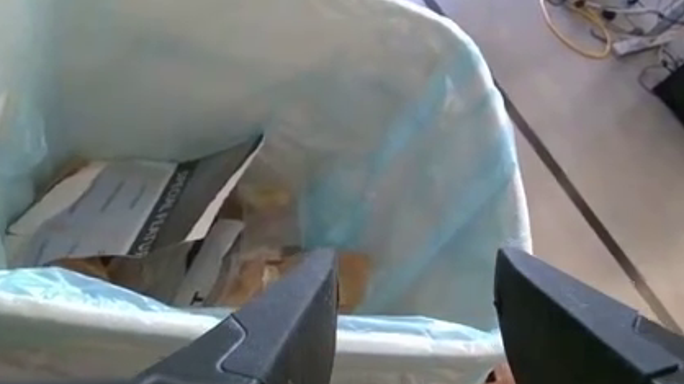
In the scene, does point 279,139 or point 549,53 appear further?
point 549,53

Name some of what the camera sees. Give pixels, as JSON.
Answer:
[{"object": "light-blue bag", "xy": [390, 102]}]

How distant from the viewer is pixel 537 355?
0.084m

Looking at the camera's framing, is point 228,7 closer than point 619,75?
Yes

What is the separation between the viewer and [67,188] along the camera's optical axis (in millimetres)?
307

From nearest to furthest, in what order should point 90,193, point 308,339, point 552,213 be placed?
1. point 308,339
2. point 90,193
3. point 552,213

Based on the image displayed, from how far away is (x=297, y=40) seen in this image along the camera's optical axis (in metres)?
0.282

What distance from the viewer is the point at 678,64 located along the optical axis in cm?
269.7

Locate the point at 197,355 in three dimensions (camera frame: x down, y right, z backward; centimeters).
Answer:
(1.9, -1.7, -6.4)

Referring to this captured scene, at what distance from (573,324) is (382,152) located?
243 millimetres

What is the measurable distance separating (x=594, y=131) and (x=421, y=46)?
91.70 inches

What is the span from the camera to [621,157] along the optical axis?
229.6cm

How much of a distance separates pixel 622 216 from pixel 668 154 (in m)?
0.651

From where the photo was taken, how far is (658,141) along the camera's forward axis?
2.493 meters

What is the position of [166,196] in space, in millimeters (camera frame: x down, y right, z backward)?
(3, -100, -308)

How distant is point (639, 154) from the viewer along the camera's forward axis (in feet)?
7.759

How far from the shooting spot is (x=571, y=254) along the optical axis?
6.080 ft

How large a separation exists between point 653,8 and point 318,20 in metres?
3.438
